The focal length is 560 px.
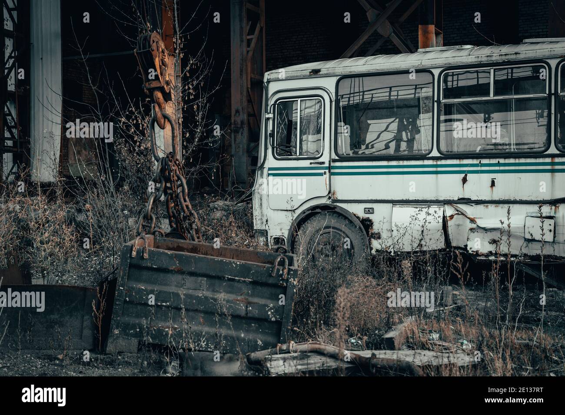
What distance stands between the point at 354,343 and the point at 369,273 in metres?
2.24

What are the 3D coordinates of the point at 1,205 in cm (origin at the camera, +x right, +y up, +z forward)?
(-429, 2, 855)

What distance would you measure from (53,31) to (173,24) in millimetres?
5090

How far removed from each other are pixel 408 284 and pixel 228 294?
233cm

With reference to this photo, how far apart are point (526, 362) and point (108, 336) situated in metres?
3.48

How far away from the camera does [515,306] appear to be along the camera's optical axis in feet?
21.7

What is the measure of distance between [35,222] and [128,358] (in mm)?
5349

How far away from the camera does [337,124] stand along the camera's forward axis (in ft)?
27.2

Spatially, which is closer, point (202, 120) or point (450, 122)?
point (450, 122)

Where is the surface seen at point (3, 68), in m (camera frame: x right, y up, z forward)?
(-7.45, 3.72, 14.92)

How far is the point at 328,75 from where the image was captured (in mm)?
8344

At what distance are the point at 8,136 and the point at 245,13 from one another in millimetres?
7698

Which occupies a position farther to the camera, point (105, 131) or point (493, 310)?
point (105, 131)

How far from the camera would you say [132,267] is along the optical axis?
183 inches

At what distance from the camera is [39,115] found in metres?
15.0

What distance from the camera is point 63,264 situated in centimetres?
790

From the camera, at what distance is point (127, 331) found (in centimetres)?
463

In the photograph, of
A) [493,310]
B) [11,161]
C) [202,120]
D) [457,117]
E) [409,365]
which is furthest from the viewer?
[202,120]

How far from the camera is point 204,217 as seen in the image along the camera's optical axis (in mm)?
9109

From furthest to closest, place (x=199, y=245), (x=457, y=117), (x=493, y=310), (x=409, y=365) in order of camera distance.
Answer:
(x=457, y=117) > (x=493, y=310) > (x=199, y=245) > (x=409, y=365)

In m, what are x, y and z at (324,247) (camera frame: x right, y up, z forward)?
(0.62, -0.59, 8.21)

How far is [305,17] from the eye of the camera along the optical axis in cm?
1689

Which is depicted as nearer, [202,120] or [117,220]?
[117,220]
